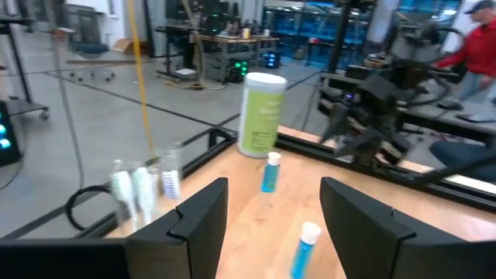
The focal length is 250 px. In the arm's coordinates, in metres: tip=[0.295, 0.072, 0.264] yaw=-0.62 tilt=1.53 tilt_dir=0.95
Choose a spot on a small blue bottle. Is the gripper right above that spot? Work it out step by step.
Small blue bottle: pixel (271, 171)
Spot straight below the gripper: below the picture
Gap right in the picture: about 0.058 m
Gap up in the picture: about 0.377 m
Picture right, in the arm's axes = (cos(yaw), sin(yaw)) = (cos(-0.62), sin(-0.62)) = (0.814, -0.581)
Picture up, in the arm's axes = (-sin(yaw), cos(yaw)) = (0.581, 0.814)
Move = gap right * picture right + gap up * picture up = 0.058 * (0.814, -0.581) + 0.377 * (0.581, 0.814) = (0.266, 0.273) m
New position = tip + move = (0.295, 0.072) + (0.266, 0.273) = (0.561, 0.345) m
Length of the move = sqrt(0.266^2 + 0.273^2) = 0.381 m
Lined up (within 0.02 m)? 0.381 >= 0.02, so no
